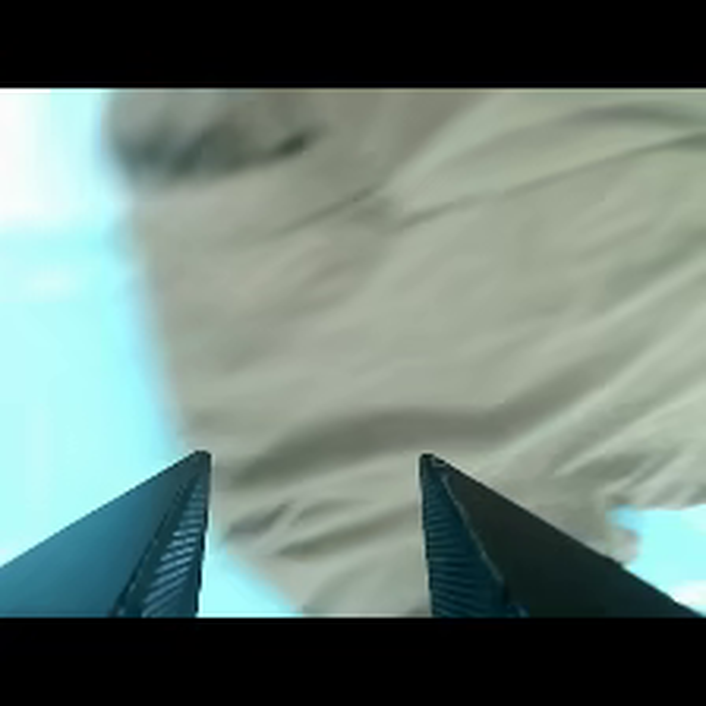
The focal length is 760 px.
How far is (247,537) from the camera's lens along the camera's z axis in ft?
1.03

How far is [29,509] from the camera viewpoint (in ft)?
0.86

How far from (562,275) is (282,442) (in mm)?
123

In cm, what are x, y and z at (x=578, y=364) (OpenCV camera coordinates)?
(10.7, -0.1, 32.4)

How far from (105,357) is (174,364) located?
0.02m

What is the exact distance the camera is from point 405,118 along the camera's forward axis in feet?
0.72

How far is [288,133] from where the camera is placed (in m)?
0.21

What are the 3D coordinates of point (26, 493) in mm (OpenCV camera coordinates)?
(-102, 43, 256)

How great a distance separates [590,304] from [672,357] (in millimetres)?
73

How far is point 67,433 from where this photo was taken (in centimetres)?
24.7

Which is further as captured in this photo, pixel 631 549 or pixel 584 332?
pixel 631 549

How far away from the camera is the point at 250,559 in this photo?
32.6 cm

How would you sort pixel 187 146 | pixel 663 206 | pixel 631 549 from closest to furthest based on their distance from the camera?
pixel 187 146, pixel 663 206, pixel 631 549

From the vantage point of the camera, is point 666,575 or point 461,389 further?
point 666,575

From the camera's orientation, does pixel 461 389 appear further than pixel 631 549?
No

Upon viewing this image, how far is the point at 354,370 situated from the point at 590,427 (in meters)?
0.14

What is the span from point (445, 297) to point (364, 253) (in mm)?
42

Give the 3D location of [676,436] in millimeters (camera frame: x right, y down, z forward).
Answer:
(180, 37, 394)

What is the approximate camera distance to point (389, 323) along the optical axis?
0.880 feet

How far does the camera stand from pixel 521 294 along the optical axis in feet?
0.93

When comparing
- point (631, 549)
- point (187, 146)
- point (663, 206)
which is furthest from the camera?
point (631, 549)

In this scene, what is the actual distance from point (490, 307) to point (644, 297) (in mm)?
77

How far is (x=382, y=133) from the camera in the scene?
0.719 ft
